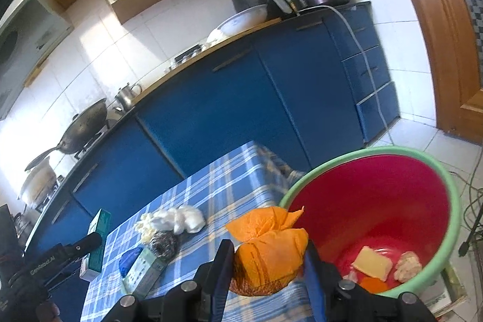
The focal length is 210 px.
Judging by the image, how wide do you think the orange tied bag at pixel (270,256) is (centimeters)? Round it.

About 4 centimeters

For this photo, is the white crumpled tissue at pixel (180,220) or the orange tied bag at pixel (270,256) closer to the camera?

The orange tied bag

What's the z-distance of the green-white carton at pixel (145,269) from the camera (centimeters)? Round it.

About 27 centimeters

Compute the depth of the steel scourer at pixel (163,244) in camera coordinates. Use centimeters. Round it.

About 29 centimeters

